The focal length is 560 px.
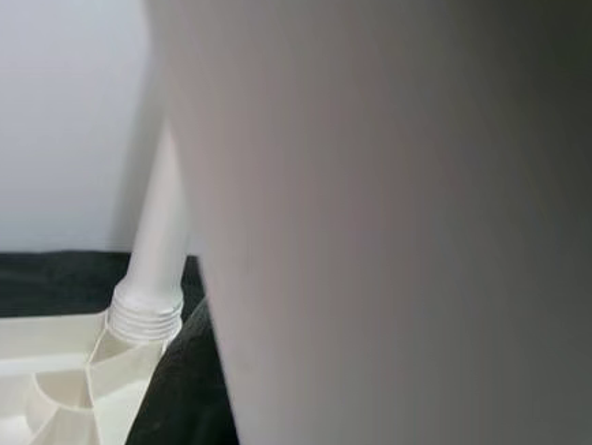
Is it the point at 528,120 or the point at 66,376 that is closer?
the point at 528,120

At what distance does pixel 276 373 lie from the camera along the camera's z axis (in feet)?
0.204

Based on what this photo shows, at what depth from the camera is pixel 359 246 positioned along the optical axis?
0.170 feet

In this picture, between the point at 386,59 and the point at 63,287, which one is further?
the point at 63,287

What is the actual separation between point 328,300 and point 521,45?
0.029 m

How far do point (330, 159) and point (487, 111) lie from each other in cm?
1.4

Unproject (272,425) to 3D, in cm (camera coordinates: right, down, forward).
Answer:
(-0.3, 2.3, 6.6)

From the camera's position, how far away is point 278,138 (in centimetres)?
4.9

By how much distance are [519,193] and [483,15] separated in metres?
0.016

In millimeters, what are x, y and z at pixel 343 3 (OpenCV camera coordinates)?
(4, -17, 42)

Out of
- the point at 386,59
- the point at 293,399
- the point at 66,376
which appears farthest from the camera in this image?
the point at 66,376

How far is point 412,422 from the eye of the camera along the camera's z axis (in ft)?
0.188

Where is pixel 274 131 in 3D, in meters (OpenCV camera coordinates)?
(-0.002, -0.008, 0.049)

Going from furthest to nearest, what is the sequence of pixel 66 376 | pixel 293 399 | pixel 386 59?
pixel 66 376, pixel 293 399, pixel 386 59

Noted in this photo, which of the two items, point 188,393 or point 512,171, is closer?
point 512,171

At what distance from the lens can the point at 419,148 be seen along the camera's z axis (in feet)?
0.156

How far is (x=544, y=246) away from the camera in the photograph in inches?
1.90

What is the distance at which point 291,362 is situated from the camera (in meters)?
0.060

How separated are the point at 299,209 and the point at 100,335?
1.371ft

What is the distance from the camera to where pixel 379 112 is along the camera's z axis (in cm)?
4.5

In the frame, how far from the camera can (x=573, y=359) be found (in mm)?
53
